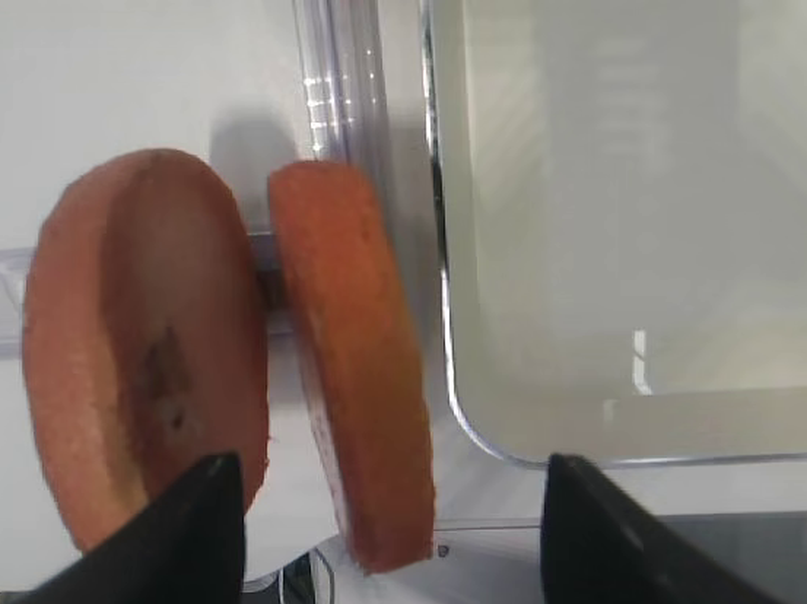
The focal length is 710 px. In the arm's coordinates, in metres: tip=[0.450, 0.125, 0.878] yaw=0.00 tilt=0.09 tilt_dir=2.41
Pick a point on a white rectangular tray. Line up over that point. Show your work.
White rectangular tray: pixel (463, 365)
Going straight down, the gripper lands at: (396, 461)
Offset right in the image ~ 0.016 m
Offset up in the image ~ -0.018 m, ignoring height (the point only appears above the landing spot because of the viewpoint)
Image right, in the arm's axes = (cos(yaw), sin(yaw)) = (cos(0.00), sin(0.00)) = (1.000, 0.000)
Image up, in the arm's axes = (-sin(yaw), cos(yaw)) = (0.000, 1.000)
Move = offset right * image right + offset up * image up = 0.016 * (1.000, 0.000) + (-0.018) * (0.000, 1.000) = (0.016, -0.018) m
New position = tip + move = (0.450, 0.125) + (0.016, -0.018) = (0.466, 0.107) m
Length of the move = sqrt(0.016**2 + (-0.018)**2) = 0.024 m
Lined up before moving (within 0.02 m)? 0.024 >= 0.02, so no
